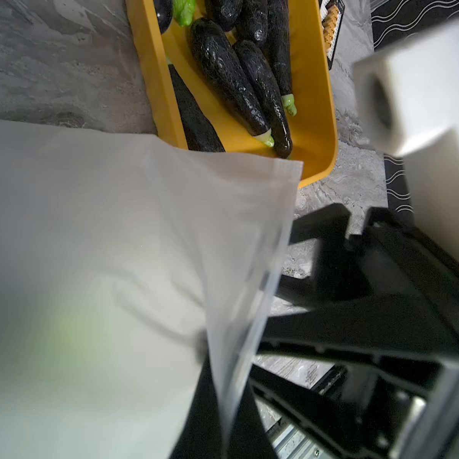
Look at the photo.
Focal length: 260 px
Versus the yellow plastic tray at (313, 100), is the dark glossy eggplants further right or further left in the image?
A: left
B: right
A
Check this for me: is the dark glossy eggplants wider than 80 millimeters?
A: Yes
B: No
B
